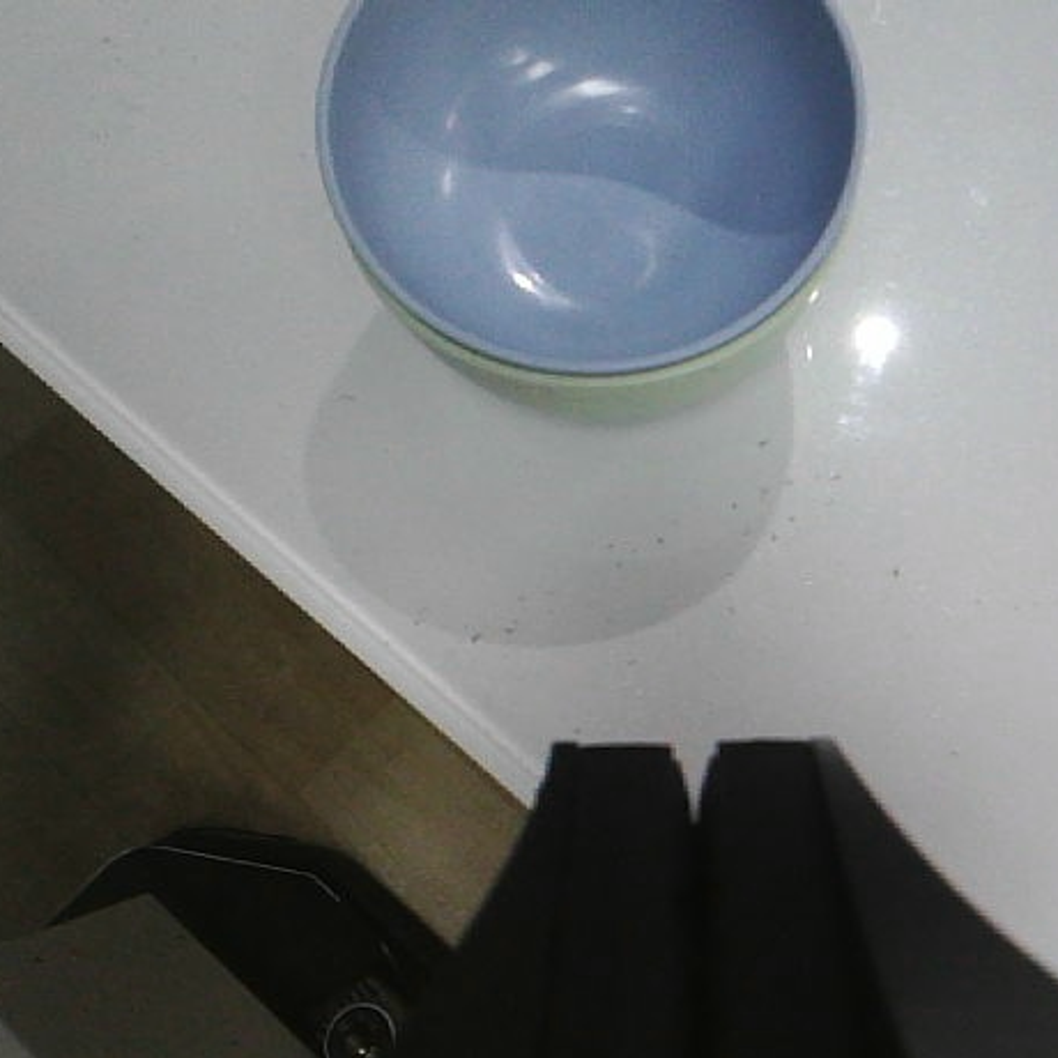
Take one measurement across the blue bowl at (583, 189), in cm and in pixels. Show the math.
Real span ≈ 12.9 cm
Edges: (327, 188), (847, 188)
Span in the image = 847 - 327 = 520 px
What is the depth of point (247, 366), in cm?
34.1
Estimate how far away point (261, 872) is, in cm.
100.7
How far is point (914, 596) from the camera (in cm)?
31.2
